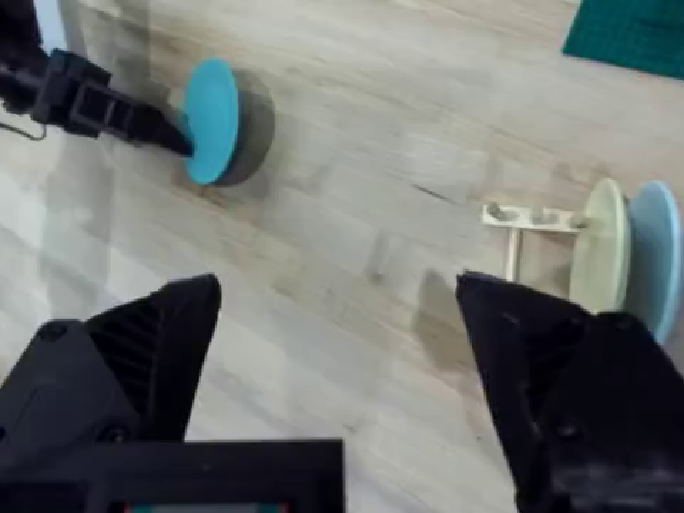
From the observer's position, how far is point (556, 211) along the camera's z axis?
380 millimetres

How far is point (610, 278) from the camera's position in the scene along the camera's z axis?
0.276 m

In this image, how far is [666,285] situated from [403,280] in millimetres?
202

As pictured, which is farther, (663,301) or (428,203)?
(428,203)

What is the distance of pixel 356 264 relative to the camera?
0.449 meters

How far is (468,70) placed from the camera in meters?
0.419

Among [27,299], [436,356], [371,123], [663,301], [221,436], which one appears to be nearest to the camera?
[663,301]

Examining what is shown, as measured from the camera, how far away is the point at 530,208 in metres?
0.388

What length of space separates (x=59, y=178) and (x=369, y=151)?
0.372 meters

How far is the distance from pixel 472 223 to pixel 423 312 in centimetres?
8.2

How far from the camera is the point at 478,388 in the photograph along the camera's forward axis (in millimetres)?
409

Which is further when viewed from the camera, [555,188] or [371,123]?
[371,123]

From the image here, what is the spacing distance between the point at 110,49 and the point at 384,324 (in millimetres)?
424

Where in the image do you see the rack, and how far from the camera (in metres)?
(529, 218), 0.383 metres

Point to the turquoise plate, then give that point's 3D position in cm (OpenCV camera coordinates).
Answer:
(211, 121), at (-12.1, -12.5, 47.9)

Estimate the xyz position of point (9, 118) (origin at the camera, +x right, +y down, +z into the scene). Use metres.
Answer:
(-0.401, -0.166, 0.620)

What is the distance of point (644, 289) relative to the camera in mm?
291

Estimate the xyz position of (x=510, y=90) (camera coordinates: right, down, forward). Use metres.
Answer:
(0.131, -0.130, 0.406)

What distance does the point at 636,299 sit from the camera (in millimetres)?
302
